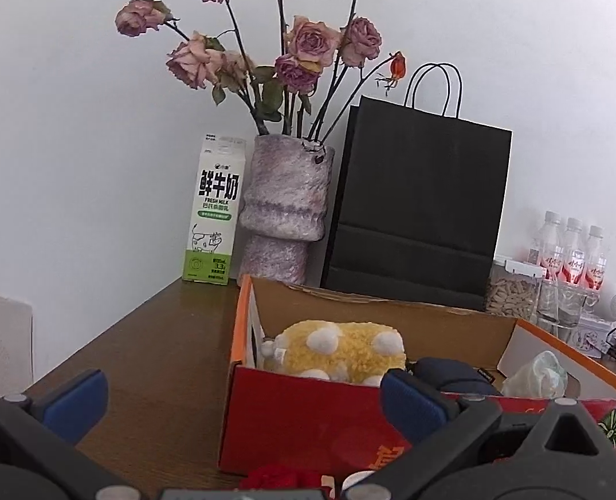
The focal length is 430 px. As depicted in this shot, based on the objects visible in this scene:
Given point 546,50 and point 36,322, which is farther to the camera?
point 36,322

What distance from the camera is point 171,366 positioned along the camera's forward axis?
1.134 ft

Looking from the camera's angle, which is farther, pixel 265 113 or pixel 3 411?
pixel 265 113

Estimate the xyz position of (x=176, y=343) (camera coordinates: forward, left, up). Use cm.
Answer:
(40.1, 12.8, -9.2)

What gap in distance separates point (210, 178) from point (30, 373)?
623 mm

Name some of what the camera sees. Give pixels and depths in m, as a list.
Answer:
- box (305, 428): 0.214 m

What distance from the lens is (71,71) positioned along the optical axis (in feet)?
2.31

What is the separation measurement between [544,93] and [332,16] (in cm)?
43.4

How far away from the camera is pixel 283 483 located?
0.17 meters

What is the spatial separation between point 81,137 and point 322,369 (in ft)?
2.26

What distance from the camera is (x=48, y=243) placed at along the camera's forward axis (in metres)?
0.75

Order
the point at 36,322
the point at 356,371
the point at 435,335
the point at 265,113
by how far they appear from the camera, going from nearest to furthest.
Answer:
the point at 356,371 < the point at 435,335 < the point at 265,113 < the point at 36,322

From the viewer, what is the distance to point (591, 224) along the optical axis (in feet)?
2.42

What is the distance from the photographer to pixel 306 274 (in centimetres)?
72.7

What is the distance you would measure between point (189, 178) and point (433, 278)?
17.51 inches

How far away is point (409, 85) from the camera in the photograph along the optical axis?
2.269 ft

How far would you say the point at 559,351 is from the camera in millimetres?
381

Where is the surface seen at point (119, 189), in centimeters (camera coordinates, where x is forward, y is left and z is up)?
(73.5, 34.6, 11.5)
